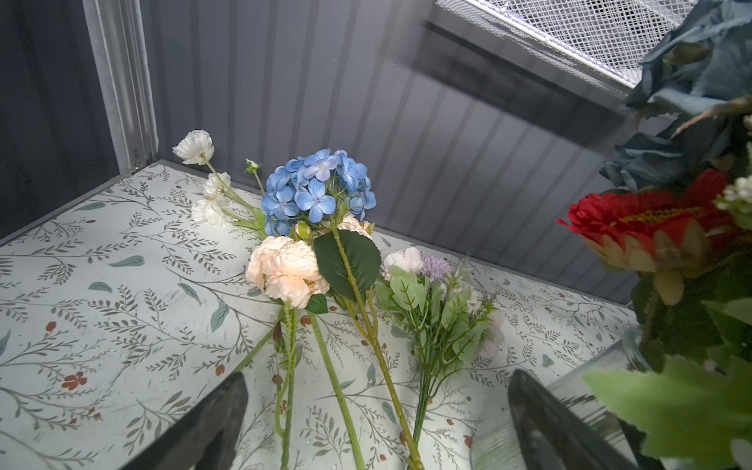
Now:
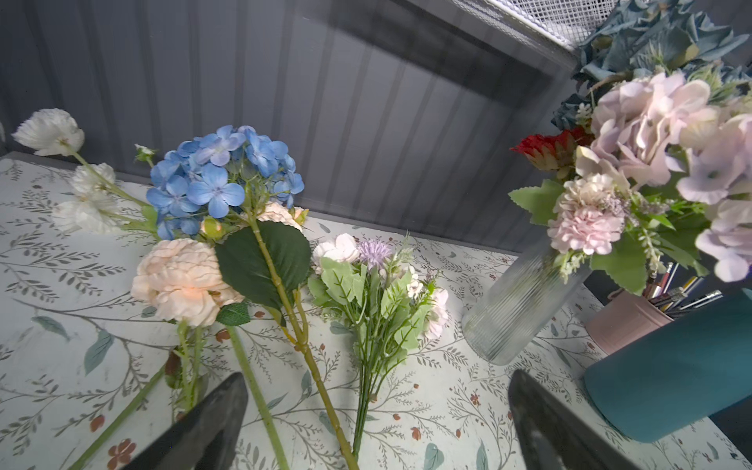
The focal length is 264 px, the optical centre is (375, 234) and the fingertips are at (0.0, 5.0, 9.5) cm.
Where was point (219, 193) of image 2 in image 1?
[317, 202]
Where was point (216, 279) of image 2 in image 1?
[314, 271]
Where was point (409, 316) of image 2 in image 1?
[467, 329]
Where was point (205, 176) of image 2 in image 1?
[310, 188]
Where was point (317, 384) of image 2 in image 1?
[384, 375]
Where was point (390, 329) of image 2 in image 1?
[449, 339]
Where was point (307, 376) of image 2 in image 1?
[372, 368]
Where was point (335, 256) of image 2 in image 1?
[404, 266]
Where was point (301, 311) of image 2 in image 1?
[372, 310]
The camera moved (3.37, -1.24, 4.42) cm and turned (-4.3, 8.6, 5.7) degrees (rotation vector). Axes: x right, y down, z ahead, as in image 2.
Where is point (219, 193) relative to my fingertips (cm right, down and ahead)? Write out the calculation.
Match in image 1: (317, 202)
Lens distortion: small
With the camera's turn undone = (317, 202) rotated by (4.3, -8.6, -5.7) degrees = (269, 188)
Shift in x = 269 - 219 = 50 px
Pixels from centre = 269 - 375 = -106 px
Depth = (focal length · move right - pixels from centre · move ahead) / shift = (264 · 3.37 - (-106) · 4.42) / 50 = (889.68 - (-468.52)) / 50 = 1358.2 / 50 = 27.2 cm
Right of the camera ≈ -16.2 cm
Down from the camera ≈ -4.0 cm
From the fingertips = (right, down, depth) - fingertips = (-16.2, -4.0, 27.2) - (0.0, 5.0, 9.5) = (-16.2, -9.0, 17.7) cm
Between the fingers? no
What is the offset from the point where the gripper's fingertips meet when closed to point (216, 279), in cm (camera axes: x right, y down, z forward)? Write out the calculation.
Match in image 1: (314, 271)
Lens distortion: small
With the camera's turn undone = (314, 271) rotated by (4.3, -8.6, -5.7) degrees = (274, 260)
Shift in x = 274 - 216 = 58 px
Pixels from centre = 274 - 375 = -101 px
Depth = (focal length · move right - pixels from centre · move ahead) / shift = (264 · 3.37 - (-101) · 4.42) / 58 = (889.68 - (-446.42)) / 58 = 1336.1 / 58 = 23.0 cm
Right of the camera ≈ -13.9 cm
Down from the camera ≈ 3.7 cm
From the fingertips = (right, down, depth) - fingertips = (-13.9, 3.7, 23.0) - (0.0, 5.0, 9.5) = (-13.9, -1.3, 13.5) cm
Between the fingers? no
